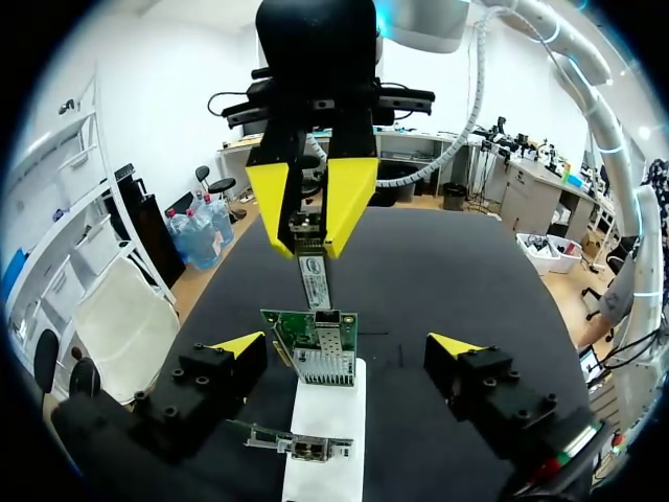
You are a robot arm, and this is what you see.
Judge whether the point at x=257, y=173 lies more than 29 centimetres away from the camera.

nope

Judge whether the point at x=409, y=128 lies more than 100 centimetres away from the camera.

yep

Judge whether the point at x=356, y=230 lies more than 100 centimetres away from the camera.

nope

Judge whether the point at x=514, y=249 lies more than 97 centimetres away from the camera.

nope

